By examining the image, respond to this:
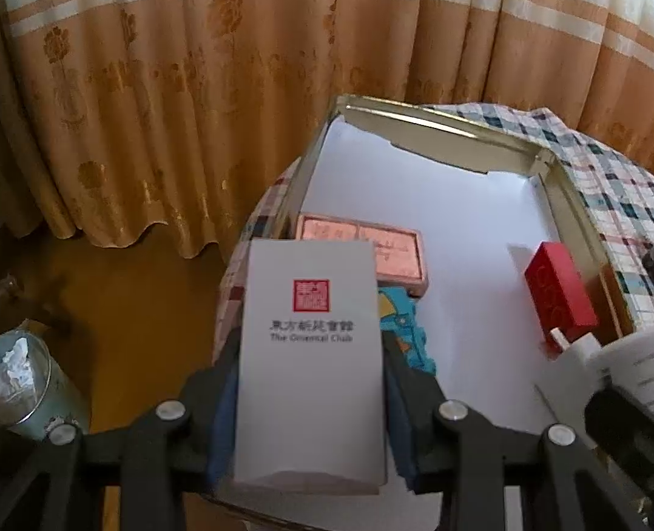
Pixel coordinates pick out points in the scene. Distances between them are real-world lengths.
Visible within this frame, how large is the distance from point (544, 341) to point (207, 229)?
850 mm

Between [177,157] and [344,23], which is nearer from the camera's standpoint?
[344,23]

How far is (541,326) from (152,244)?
1021 mm

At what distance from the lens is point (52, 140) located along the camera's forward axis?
26.40 inches

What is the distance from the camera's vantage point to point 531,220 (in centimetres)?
26.0

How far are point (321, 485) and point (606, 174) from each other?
0.448 m

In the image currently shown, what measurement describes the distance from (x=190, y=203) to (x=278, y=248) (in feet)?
2.586

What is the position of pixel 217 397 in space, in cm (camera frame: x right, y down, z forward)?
(-2.6, 3.3, 8.4)

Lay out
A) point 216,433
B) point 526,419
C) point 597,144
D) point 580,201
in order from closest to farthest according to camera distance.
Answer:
1. point 216,433
2. point 526,419
3. point 580,201
4. point 597,144

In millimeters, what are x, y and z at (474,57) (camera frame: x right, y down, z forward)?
(243, -331, 497)

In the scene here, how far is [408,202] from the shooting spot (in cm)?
25.7

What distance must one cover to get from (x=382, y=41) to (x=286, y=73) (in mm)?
189

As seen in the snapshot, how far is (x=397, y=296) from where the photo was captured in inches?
6.46

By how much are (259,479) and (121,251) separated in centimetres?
106.0

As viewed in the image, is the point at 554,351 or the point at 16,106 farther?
the point at 16,106

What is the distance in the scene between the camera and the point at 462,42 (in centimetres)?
48.6

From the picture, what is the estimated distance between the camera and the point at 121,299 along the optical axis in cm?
87.2

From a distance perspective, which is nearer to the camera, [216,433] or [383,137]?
[216,433]

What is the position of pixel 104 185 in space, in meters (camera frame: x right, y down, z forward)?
(-0.556, -0.197, 0.795)

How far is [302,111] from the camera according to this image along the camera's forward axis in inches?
24.05

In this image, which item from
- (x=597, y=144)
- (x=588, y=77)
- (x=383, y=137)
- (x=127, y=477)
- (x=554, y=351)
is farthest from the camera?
(x=588, y=77)

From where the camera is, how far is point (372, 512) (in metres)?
0.127

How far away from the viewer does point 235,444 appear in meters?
0.087
